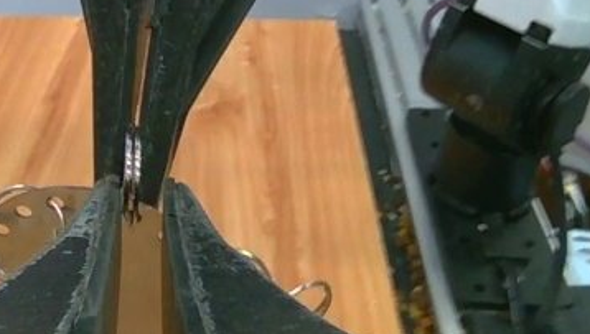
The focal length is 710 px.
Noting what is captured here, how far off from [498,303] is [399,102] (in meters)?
0.214

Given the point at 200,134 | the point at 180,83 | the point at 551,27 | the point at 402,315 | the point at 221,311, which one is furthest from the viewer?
the point at 200,134

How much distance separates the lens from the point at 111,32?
0.473 ft

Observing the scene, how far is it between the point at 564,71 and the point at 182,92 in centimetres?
34.5

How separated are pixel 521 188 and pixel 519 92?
97mm

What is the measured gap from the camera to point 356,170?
0.563 m

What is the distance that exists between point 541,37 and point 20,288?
1.278 feet

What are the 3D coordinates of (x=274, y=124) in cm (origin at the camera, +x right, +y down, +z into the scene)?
(-1.9, -3.6, 59.7)

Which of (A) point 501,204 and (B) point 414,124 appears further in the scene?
(B) point 414,124

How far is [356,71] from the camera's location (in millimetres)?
698

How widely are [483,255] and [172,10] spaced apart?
39.0 centimetres

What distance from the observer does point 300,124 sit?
60.0cm

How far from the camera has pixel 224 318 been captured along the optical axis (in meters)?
0.082

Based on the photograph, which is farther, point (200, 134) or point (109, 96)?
point (200, 134)

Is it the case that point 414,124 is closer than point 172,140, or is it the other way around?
point 172,140

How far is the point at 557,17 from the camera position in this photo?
1.376 ft

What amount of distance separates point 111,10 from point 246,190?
1.287ft

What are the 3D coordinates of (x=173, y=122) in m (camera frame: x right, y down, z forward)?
(-0.026, -0.010, 0.153)

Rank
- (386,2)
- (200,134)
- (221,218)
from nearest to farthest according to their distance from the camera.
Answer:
(221,218)
(200,134)
(386,2)

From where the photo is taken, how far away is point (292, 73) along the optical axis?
659 mm

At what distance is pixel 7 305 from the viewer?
8.1 cm

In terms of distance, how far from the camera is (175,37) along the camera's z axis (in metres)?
0.145

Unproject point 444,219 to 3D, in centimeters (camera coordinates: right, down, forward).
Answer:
(9.8, 3.5, 51.9)
